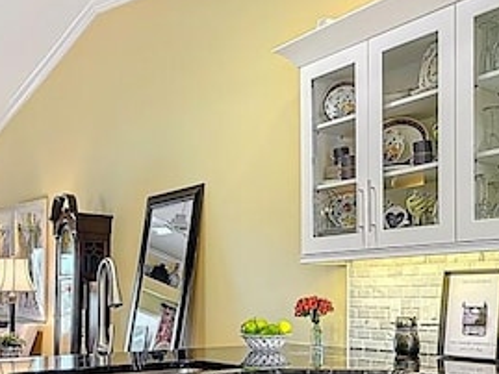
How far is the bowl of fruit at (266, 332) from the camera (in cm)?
313.3
